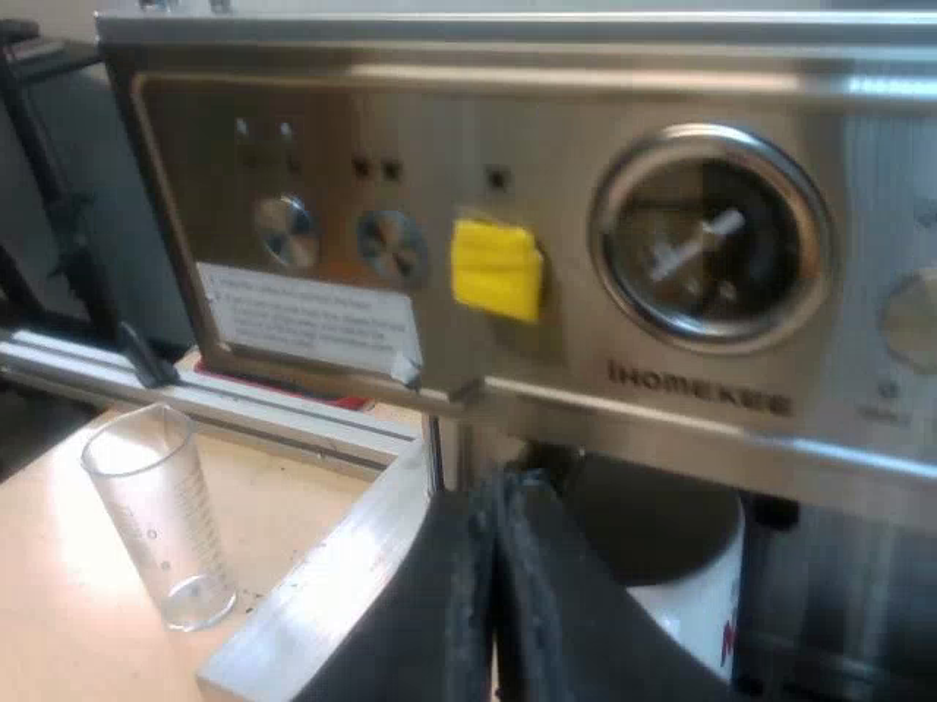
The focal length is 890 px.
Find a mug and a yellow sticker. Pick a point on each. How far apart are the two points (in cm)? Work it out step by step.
Mug: at (703, 614), depth ~ 28.3 cm
Yellow sticker: at (494, 268), depth ~ 19.1 cm
Gap across the image ~ 12.0 cm
Depth gap = 28.3 - 19.1 = 9.2 cm
Total distance = sqrt(gap across the image**2 + depth gap**2) = sqrt(12.0**2 + 9.2**2) = 15.1 cm
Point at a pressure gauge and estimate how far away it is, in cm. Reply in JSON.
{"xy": [710, 243], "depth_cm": 17.0}
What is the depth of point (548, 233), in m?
0.184
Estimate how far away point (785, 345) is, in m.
0.172
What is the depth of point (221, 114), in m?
0.209
